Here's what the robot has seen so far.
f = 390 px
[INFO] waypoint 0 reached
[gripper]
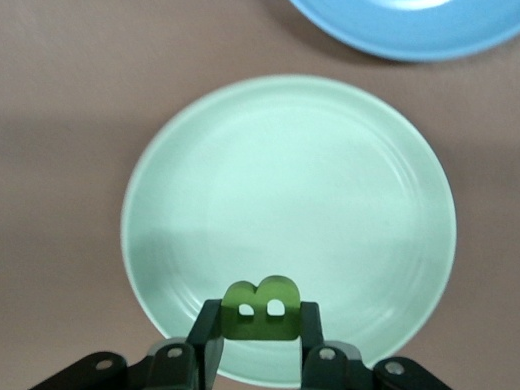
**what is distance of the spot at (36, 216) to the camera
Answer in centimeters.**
The photo places the spot at (36, 216) at a depth of 26.1 centimeters.

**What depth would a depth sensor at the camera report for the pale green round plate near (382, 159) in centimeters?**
As far as I can tell, the pale green round plate near (382, 159) is 23.1 centimeters from the camera.

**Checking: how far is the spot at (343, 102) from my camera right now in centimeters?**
The z-distance from the camera to the spot at (343, 102) is 21.4 centimeters.

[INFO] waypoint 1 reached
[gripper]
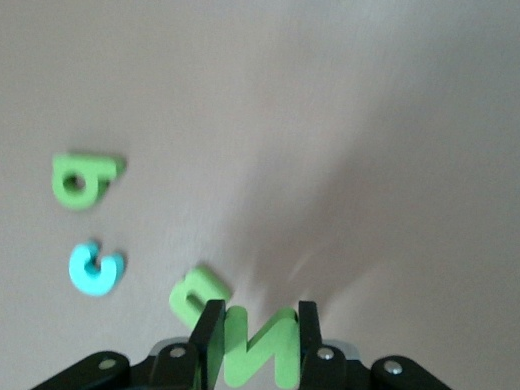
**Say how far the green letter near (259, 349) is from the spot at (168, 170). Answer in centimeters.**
In the real scene, the green letter near (259, 349) and the spot at (168, 170) are separated by 9.3 centimeters, point to point.

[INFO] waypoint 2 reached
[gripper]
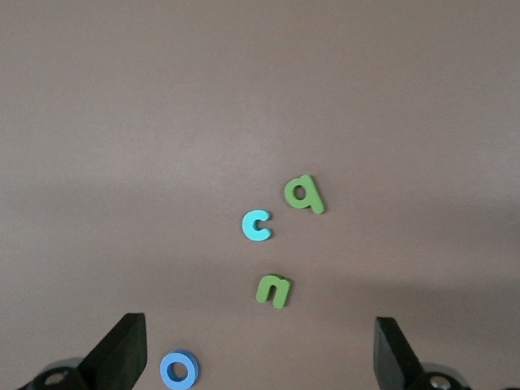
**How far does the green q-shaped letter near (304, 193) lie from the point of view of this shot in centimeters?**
The z-distance from the camera to the green q-shaped letter near (304, 193) is 31.0 centimeters.

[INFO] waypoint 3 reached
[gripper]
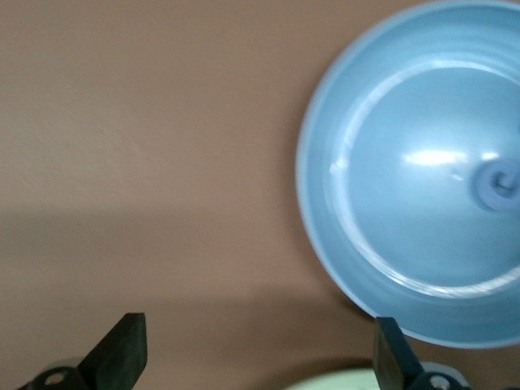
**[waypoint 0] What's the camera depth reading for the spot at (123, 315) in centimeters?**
The camera sees the spot at (123, 315) at a depth of 27.8 centimeters.

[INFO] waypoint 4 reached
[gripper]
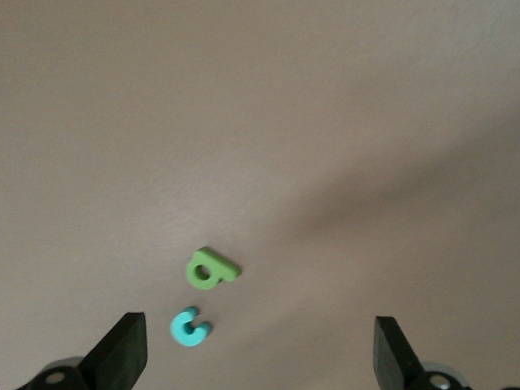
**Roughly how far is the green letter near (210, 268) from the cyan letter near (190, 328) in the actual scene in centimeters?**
A straight line from the green letter near (210, 268) to the cyan letter near (190, 328) would be 5.1 centimeters long.

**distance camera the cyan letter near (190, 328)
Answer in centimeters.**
The cyan letter near (190, 328) sits 28.2 centimeters from the camera.

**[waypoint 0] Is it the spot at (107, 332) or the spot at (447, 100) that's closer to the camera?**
From the camera's viewpoint, the closer of the spot at (107, 332) and the spot at (447, 100) is the spot at (447, 100).

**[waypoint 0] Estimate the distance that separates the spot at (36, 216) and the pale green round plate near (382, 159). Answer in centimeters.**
As the crow flies, the spot at (36, 216) to the pale green round plate near (382, 159) is 22.4 centimeters.

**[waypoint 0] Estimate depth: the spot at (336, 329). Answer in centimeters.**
The spot at (336, 329) lies at roughly 26.5 centimeters from the camera.

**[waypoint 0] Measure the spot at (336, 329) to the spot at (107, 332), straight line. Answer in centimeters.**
The spot at (336, 329) and the spot at (107, 332) sit about 16.1 centimeters from each other.

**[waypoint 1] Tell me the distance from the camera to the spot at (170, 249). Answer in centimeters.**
The range from the camera to the spot at (170, 249) is 19.6 centimeters.

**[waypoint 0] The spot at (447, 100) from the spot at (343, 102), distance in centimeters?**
Between the spot at (447, 100) and the spot at (343, 102), the distance is 6.9 centimeters.

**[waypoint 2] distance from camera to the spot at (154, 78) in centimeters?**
The spot at (154, 78) is at a depth of 33.9 centimeters.

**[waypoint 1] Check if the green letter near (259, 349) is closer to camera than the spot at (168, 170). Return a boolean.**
True

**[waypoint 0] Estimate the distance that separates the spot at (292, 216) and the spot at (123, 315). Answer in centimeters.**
Taking depth into account, the spot at (292, 216) and the spot at (123, 315) are 13.9 centimeters apart.

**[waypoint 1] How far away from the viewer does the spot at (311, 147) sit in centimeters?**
The spot at (311, 147) appears at a camera distance of 17.9 centimeters.

